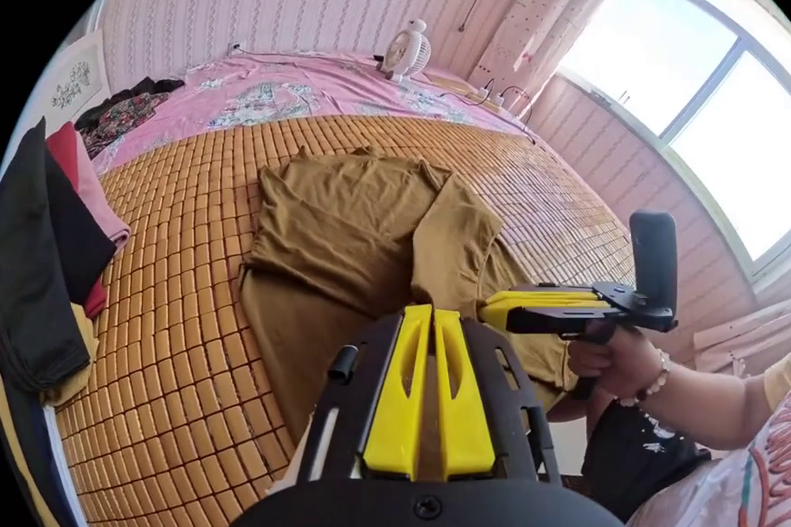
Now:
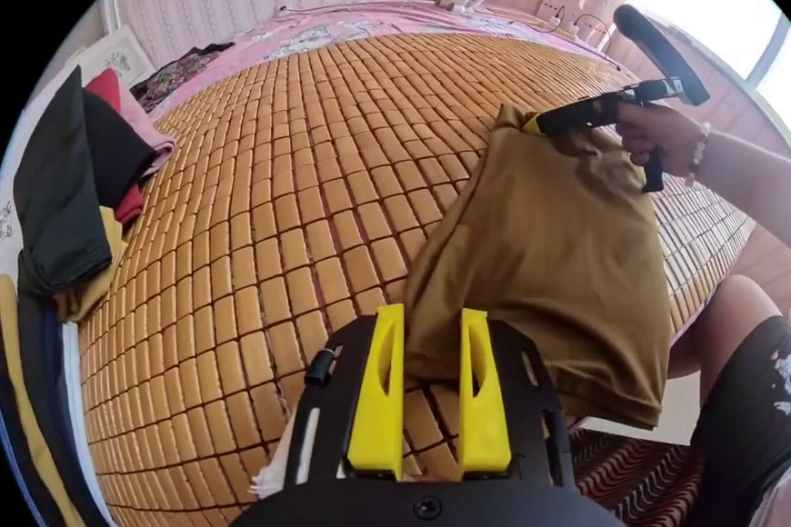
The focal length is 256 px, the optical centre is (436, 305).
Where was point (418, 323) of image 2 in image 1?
hidden
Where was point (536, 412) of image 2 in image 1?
on the gripper
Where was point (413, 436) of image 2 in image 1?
hidden
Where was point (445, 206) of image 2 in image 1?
hidden
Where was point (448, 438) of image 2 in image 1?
hidden
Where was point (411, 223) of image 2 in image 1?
hidden
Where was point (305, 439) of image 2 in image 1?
on the gripper
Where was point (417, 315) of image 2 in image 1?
hidden
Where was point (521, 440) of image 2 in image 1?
on the gripper
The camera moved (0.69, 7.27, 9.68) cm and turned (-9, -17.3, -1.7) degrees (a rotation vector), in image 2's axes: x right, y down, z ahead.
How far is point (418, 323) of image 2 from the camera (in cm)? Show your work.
In image 1: hidden, so can't triangulate
Estimated depth ≈ 16.6 cm
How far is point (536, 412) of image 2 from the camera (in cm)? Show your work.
In image 1: it moves with the camera, so can't triangulate
Estimated depth ≈ 7.2 cm
